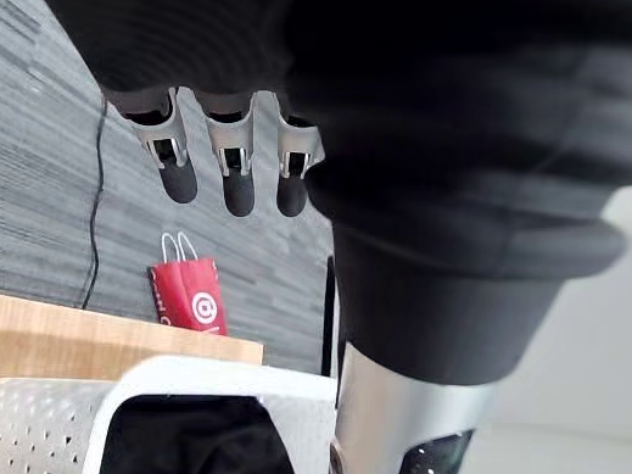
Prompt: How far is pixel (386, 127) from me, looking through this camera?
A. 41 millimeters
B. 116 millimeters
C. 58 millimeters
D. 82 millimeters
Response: C.

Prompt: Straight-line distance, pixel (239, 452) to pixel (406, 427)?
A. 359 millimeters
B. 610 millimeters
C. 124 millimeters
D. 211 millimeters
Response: D.

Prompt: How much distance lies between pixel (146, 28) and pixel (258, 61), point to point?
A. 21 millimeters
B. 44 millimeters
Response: A.

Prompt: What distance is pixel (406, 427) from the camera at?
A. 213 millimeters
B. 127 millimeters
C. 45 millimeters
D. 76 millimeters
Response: D.

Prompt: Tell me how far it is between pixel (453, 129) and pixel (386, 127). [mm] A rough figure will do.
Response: 10 millimeters.

